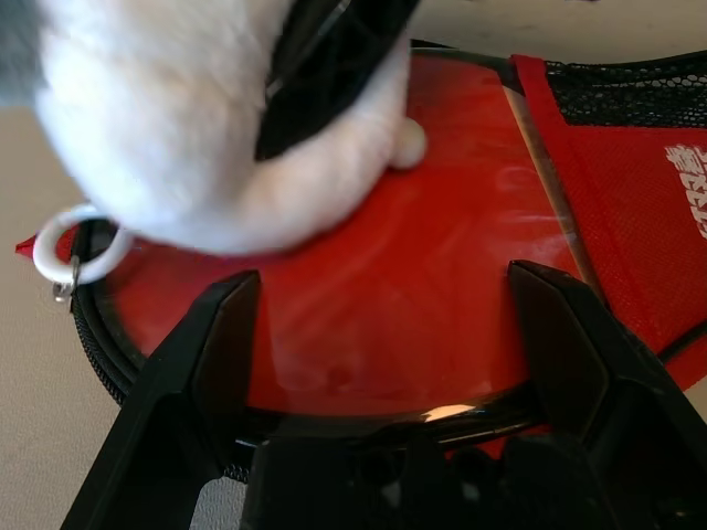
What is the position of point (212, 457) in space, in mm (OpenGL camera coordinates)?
(-27, -37, -85)

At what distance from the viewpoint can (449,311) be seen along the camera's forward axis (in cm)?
12.0

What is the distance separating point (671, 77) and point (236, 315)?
18.7 cm

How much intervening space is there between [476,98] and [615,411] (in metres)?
0.131

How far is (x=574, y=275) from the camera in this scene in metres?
0.125

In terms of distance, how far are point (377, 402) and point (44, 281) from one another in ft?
0.361

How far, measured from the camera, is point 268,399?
10.7cm

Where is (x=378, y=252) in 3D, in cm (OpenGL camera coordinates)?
(0.7, 0.4, -13.1)

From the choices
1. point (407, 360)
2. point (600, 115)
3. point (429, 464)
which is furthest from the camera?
point (600, 115)

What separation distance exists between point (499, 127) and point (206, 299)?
0.402 feet

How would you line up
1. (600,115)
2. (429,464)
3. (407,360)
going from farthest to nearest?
(600,115), (407,360), (429,464)

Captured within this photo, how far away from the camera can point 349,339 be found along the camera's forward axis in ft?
0.381

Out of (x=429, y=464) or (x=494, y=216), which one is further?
(x=494, y=216)

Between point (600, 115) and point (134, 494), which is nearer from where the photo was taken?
point (134, 494)

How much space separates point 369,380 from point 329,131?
0.066m

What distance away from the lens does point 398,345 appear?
0.115m

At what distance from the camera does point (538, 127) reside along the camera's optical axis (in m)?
0.156

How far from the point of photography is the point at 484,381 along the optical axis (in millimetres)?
109

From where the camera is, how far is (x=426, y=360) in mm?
112

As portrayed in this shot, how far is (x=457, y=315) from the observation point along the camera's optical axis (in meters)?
0.119

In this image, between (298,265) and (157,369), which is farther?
(298,265)

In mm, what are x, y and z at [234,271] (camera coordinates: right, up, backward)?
(-35, -1, -131)
